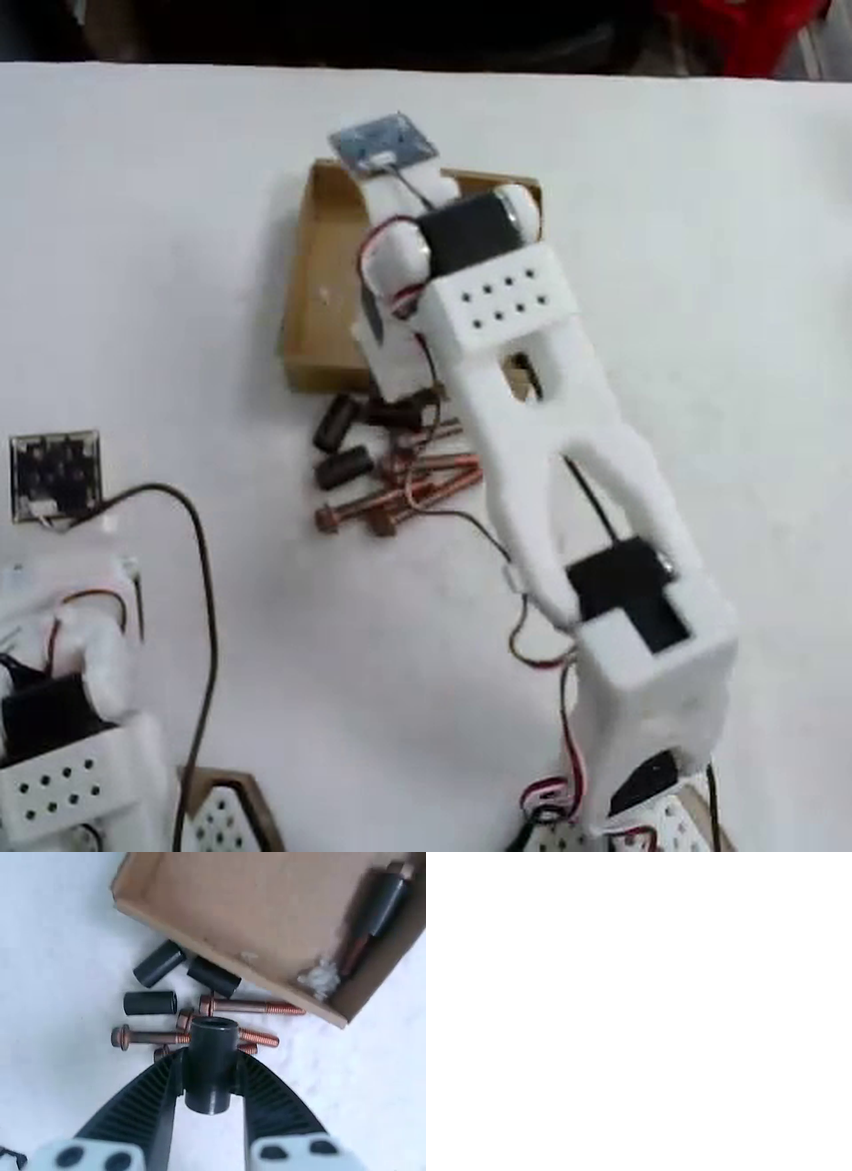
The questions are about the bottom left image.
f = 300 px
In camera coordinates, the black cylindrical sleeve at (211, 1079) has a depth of 12 centimetres.
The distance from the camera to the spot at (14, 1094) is 24 centimetres.
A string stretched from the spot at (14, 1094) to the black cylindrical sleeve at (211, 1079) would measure 20 centimetres.
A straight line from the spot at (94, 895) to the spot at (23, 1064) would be 14 centimetres long.
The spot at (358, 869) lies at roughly 19 centimetres from the camera.
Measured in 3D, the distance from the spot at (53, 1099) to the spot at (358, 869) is 28 centimetres.
